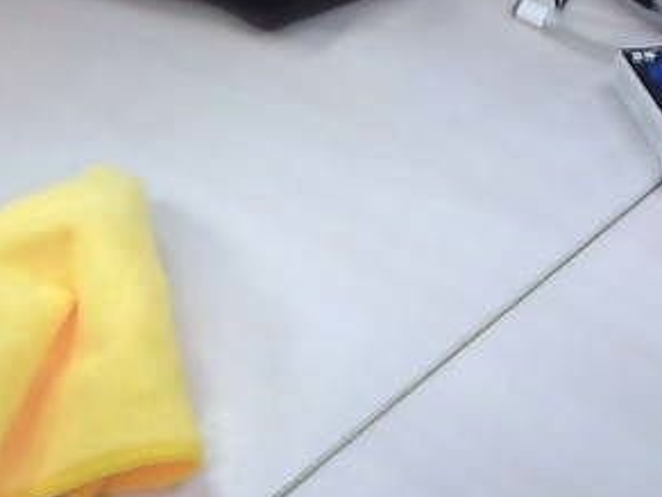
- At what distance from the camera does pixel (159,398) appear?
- 32.9 cm
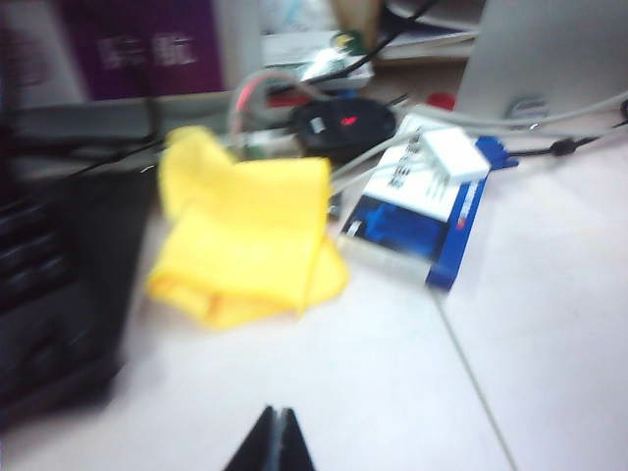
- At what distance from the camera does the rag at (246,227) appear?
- 34.9 cm
